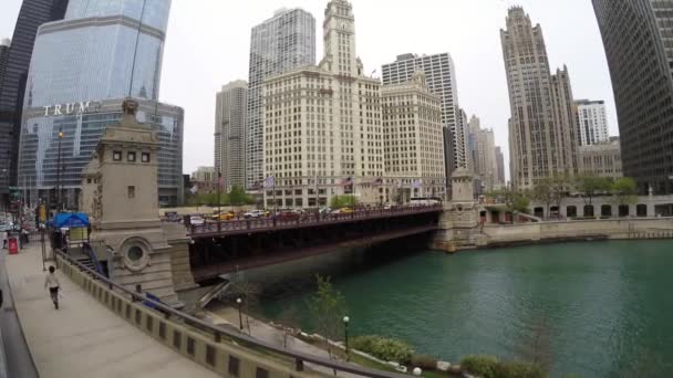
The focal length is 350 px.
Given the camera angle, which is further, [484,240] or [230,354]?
[484,240]

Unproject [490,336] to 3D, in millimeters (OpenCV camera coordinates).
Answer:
(11727, 11223, 26609)

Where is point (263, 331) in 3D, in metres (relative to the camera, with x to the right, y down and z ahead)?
(-5.12, 10.04, 24.73)

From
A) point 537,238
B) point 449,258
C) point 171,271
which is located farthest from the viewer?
point 537,238

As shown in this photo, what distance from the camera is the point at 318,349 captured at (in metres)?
21.5

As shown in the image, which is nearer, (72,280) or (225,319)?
(72,280)

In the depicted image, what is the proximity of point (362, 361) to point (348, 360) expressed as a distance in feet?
4.15

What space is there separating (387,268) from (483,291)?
1912 cm

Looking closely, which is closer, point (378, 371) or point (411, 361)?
point (378, 371)

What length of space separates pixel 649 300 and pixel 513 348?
69.8ft

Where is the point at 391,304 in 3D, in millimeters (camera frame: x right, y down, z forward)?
(5659, 11947, 36188)

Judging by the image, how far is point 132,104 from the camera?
24922 mm

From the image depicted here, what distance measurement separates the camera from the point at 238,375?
8.57 meters

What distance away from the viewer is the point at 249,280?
46531mm

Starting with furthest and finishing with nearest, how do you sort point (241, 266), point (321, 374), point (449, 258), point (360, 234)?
point (449, 258), point (360, 234), point (241, 266), point (321, 374)

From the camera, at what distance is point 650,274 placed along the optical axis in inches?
1753

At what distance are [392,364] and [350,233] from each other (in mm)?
32842

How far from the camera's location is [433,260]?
209 feet

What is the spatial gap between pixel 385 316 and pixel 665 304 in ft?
86.2

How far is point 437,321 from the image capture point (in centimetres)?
3045

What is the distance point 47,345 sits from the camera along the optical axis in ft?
37.3

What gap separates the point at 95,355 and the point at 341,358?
41.1ft

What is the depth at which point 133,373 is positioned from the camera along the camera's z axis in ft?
30.5
